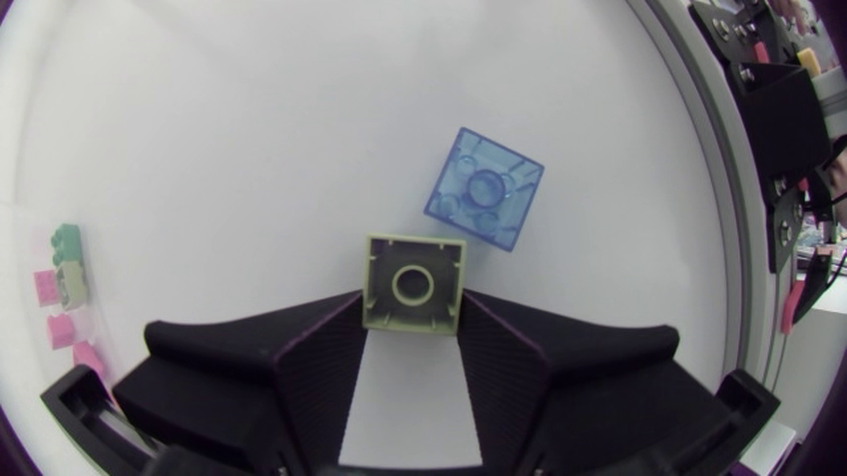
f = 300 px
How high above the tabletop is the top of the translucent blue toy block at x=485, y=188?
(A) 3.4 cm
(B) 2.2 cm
(B) 2.2 cm
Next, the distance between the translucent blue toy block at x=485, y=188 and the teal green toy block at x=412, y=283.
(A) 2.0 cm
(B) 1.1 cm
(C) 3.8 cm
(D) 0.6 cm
(C) 3.8 cm
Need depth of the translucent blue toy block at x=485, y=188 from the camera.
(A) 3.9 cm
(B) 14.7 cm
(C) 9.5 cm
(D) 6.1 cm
(C) 9.5 cm
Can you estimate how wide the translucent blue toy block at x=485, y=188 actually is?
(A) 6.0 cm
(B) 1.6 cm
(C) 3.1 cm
(C) 3.1 cm
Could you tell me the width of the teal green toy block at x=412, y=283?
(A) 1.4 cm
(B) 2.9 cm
(B) 2.9 cm
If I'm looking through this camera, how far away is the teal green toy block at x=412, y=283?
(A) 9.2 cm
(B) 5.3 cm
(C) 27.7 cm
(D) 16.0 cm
(A) 9.2 cm
